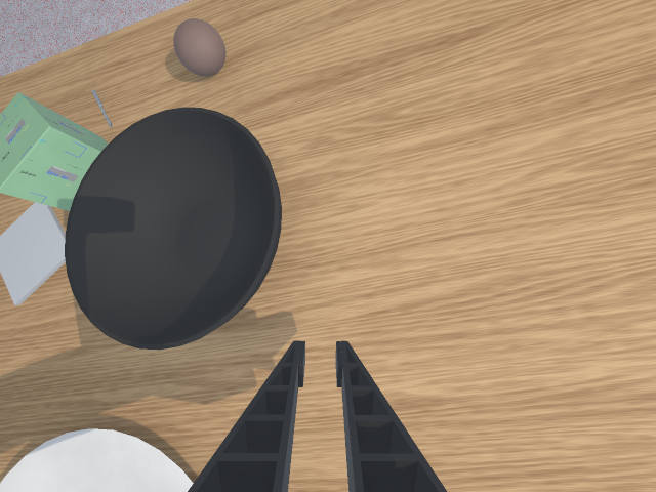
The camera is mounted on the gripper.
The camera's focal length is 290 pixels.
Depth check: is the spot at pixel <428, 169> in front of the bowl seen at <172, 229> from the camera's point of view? yes
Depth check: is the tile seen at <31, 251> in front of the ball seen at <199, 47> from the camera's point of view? no
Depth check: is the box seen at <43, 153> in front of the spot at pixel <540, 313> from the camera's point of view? no
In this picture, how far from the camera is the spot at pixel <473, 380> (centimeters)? Roughly 19.1 cm.
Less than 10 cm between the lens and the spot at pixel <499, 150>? no
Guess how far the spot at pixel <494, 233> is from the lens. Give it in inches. 8.0 in, roughly.
